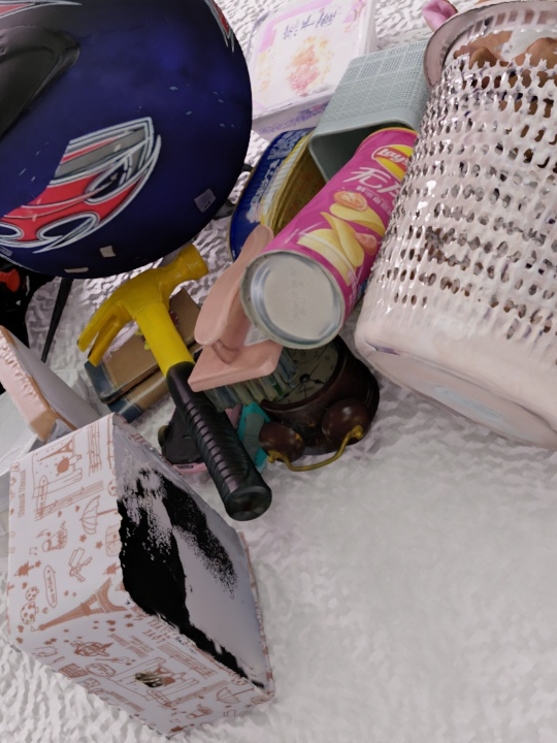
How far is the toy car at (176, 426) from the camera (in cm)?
73.2
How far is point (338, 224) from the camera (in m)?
0.609
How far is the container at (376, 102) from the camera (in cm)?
77.2
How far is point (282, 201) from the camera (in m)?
0.771
